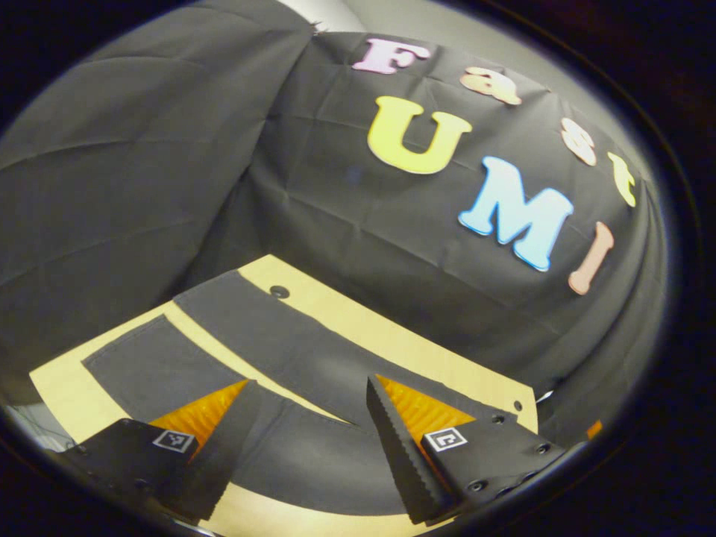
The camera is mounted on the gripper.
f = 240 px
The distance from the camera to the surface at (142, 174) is 568 millimetres.
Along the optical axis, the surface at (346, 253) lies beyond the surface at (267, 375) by 478 millimetres.
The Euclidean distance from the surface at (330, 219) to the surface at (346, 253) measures 164 millimetres.
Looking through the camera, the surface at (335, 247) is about 905 millimetres away.
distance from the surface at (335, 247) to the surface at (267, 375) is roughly 604 millimetres
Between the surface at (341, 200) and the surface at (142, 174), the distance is 817 millimetres.
